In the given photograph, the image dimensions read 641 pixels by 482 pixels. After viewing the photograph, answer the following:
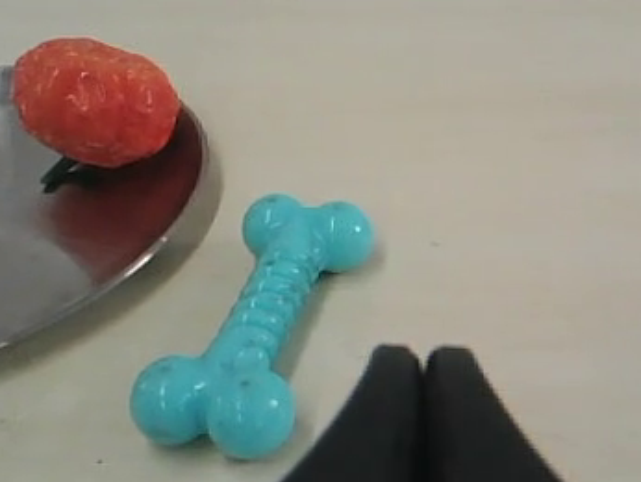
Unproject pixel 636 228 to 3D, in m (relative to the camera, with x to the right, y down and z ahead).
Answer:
(0.153, -0.006, 0.432)

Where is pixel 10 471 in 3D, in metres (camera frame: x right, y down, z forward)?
(-0.111, 0.082, 0.349)

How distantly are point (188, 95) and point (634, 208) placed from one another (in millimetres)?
286

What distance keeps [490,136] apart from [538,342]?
0.169 metres

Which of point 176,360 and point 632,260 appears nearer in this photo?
point 176,360

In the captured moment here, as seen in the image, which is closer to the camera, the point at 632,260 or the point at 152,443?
the point at 152,443

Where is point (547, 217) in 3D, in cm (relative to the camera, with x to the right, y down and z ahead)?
(11.2, -1.1, 44.5)

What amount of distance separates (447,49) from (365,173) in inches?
6.27

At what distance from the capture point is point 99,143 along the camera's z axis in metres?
0.472

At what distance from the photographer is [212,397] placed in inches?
13.04

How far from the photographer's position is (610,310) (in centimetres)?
38.8

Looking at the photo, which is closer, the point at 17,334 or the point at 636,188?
the point at 17,334

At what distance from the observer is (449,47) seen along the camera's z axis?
1.992ft

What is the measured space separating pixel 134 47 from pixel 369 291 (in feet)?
1.049

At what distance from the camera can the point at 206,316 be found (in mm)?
407

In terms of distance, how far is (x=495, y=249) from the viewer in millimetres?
428

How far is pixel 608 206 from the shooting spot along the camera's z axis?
0.447m

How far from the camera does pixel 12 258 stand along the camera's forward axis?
449 mm

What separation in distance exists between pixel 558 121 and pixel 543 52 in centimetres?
9.0

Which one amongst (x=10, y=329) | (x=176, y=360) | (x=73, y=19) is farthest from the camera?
(x=73, y=19)

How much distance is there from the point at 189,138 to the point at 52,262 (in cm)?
10.4

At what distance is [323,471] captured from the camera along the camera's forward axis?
8.6 centimetres

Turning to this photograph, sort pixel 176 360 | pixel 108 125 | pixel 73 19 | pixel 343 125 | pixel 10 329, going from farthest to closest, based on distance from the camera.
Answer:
pixel 73 19, pixel 343 125, pixel 108 125, pixel 10 329, pixel 176 360
